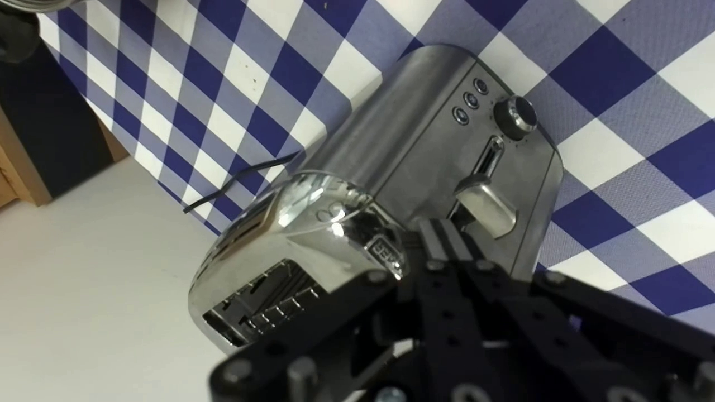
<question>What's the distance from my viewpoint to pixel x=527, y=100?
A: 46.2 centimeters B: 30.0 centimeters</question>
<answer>B: 30.0 centimeters</answer>
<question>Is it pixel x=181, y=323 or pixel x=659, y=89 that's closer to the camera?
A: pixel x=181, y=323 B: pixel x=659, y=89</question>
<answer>B: pixel x=659, y=89</answer>
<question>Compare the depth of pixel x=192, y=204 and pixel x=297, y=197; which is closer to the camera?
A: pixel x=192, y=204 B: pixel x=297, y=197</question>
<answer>B: pixel x=297, y=197</answer>
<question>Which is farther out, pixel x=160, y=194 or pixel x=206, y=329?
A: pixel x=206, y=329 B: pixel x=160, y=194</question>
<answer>B: pixel x=160, y=194</answer>
